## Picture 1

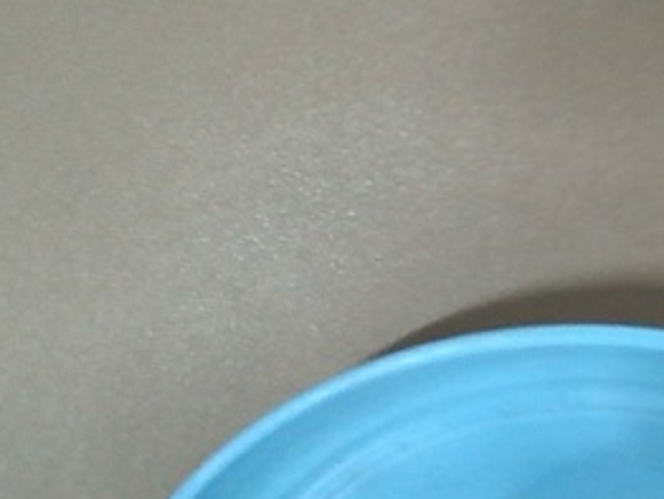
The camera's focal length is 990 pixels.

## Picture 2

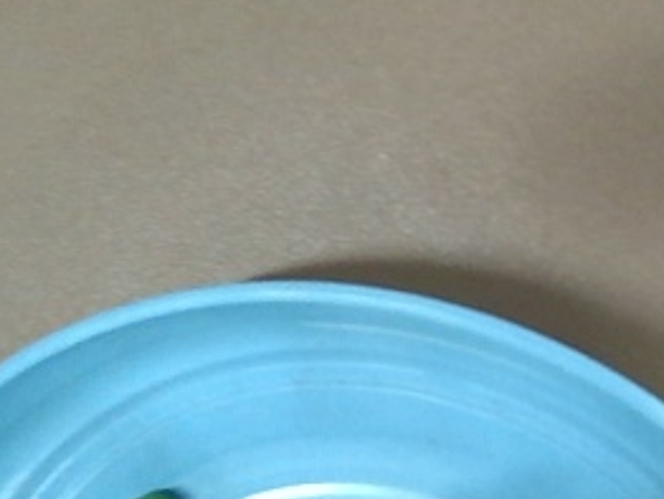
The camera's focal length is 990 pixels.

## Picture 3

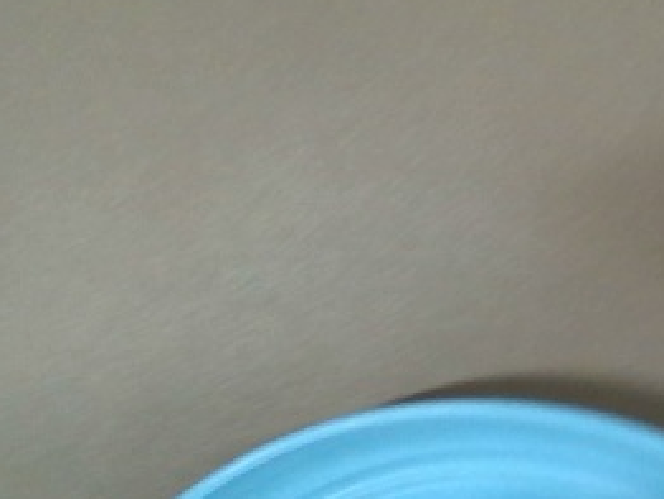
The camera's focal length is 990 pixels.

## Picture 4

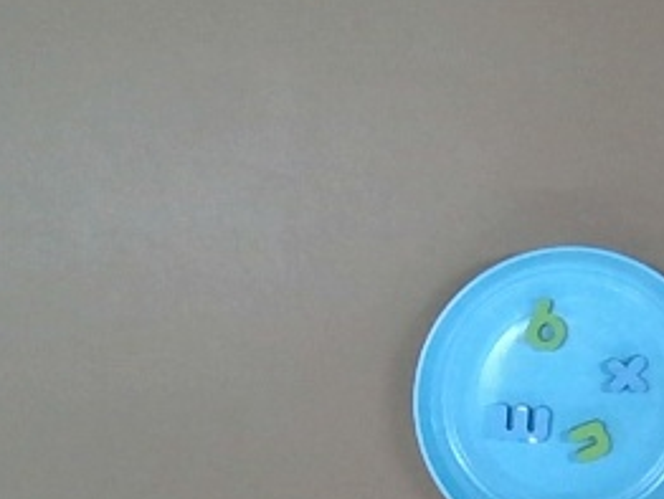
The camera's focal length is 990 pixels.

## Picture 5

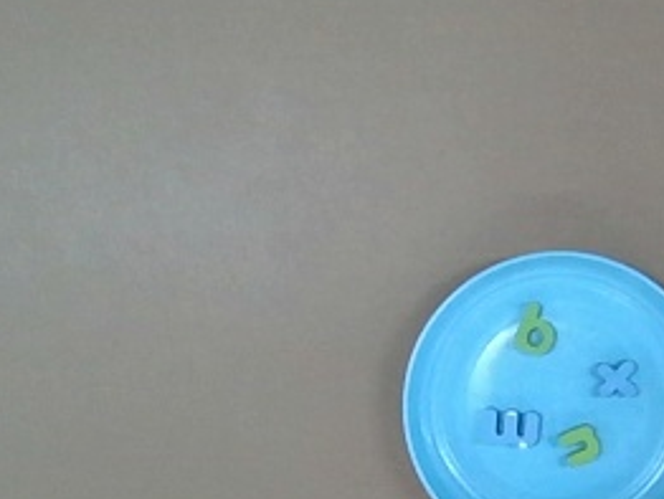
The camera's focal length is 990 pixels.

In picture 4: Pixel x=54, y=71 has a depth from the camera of 69.6 cm.
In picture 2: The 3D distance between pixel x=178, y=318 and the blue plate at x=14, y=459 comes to 5.0 cm.
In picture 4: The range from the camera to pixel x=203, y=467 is 66.9 cm.
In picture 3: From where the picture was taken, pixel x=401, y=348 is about 21.1 cm away.
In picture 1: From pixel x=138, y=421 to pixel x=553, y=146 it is 10.1 cm.
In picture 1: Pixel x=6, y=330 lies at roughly 21.4 cm from the camera.
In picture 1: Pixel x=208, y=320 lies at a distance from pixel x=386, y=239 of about 4.0 cm.
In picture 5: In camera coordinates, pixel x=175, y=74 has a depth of 67.8 cm.
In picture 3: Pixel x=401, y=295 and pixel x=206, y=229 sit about 4.6 cm from each other.
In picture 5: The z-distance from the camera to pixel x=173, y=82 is 67.8 cm.
